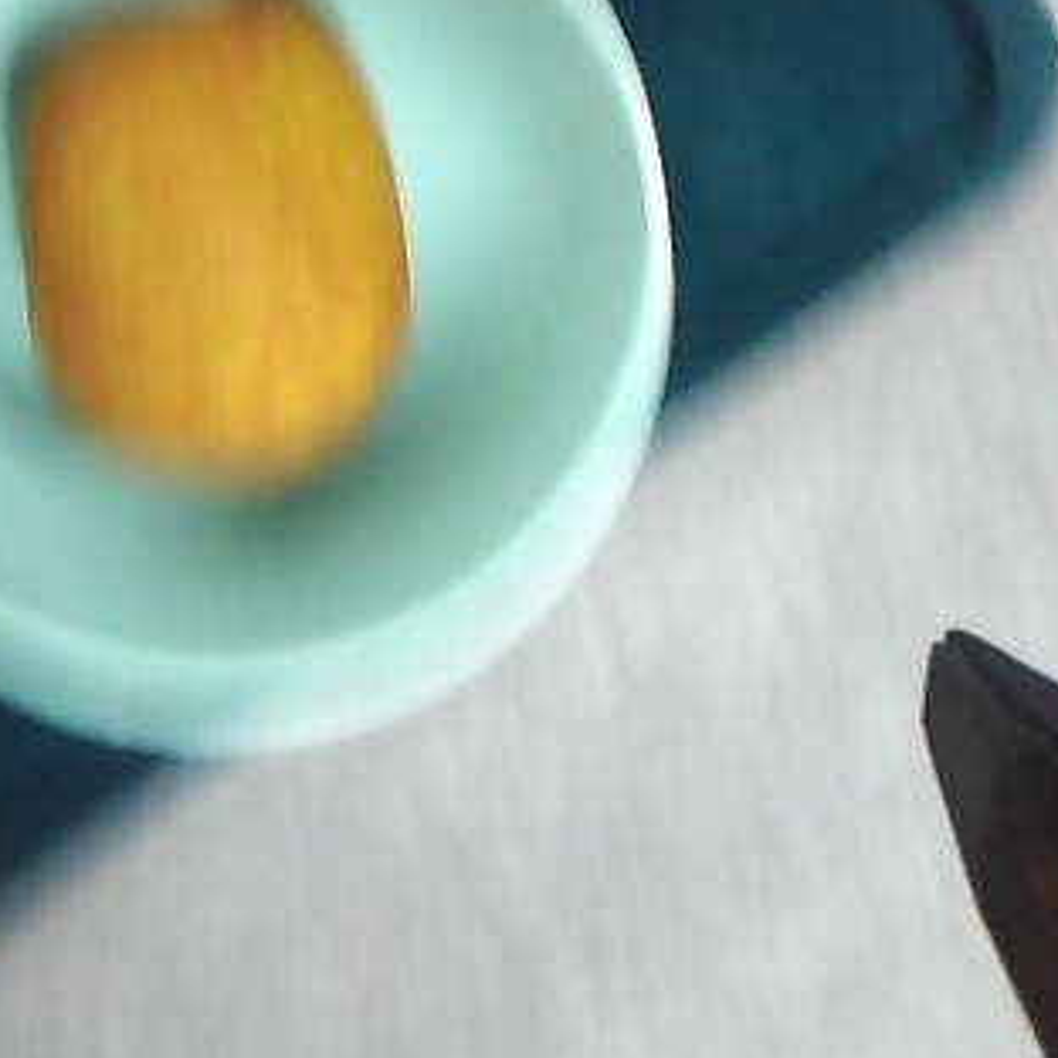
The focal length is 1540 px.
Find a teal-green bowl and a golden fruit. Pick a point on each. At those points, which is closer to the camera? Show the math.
Teal-green bowl: pixel (510, 178), depth ≈ 24.9 cm
Golden fruit: pixel (211, 225), depth ≈ 22.3 cm
Compare the depths: 22.3 < 24.9
Closer: golden fruit
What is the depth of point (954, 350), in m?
0.278
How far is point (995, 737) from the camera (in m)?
0.109
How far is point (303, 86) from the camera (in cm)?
23.0
